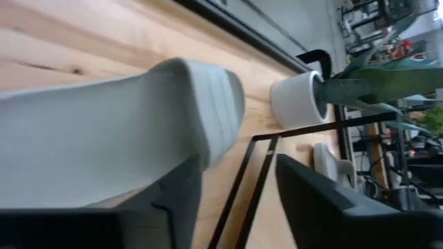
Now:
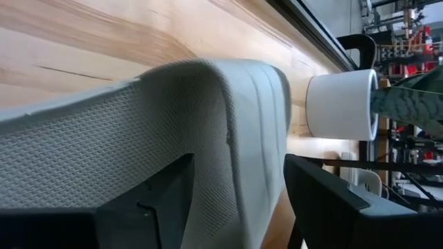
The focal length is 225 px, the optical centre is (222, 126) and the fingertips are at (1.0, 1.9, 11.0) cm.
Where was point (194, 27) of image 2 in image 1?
[176, 50]
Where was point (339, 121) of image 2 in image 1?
[294, 111]
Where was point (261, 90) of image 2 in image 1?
[211, 80]
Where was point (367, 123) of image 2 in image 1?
[314, 108]
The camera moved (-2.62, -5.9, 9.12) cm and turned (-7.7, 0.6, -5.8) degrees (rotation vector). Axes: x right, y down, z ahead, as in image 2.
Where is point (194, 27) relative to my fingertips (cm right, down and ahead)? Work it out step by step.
Match in image 1: (176, 50)
Lens distortion: small
Corrected for the turn = (176, 50) rotated by (7.7, -0.6, 5.8) degrees = (181, 10)
Disparity in y = 10 − 27 = -17 px
Pixels from centre = 10 − 126 = -116 px
Depth = (focal length × move down − pixels from centre × move ahead) ÷ disparity = (225 × (-5.9) − (-116) × 9.12) ÷ (-17) = (-1327.5 − (-1057.92)) ÷ (-17) = -269.58 ÷ (-17) = 15.9 cm
Right of the camera = (x − centre x) × depth ÷ focal length = (194 − 222) × 15.9 ÷ 225 = -2.0 cm
Down from the camera = (y − centre y) × depth ÷ focal length = (27 − 126) × 15.9 ÷ 225 = -7.0 cm
Offset = (right, down, depth) − fingertips = (-2.0, -7.0, 15.9) − (1.0, 1.9, 11.0) = (-3.0, -8.9, 4.9) cm
Between the fingers? no
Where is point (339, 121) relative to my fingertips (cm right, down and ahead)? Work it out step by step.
Match in image 1: (294, 111)
Lens distortion: small
Corrected for the turn = (294, 111) rotated by (7.7, -0.6, 5.8) degrees = (295, 88)
Disparity in x = 295 − 339 = -44 px
Pixels from centre = 295 − 222 = 73 px
Depth = (focal length × move right − pixels from centre × move ahead) ÷ disparity = (225 × (-2.62) − 73 × 9.12) ÷ (-44) = (-589.5 − 665.76) ÷ (-44) = -1255.26 ÷ (-44) = 28.5 cm
Right of the camera = (x − centre x) × depth ÷ focal length = (339 − 222) × 28.5 ÷ 225 = 14.8 cm
Down from the camera = (y − centre y) × depth ÷ focal length = (121 − 126) × 28.5 ÷ 225 = -0.6 cm
Offset = (right, down, depth) − fingertips = (14.8, -0.6, 28.5) − (1.0, 1.9, 11.0) = (13.8, -2.5, 17.5) cm
Between the fingers? no
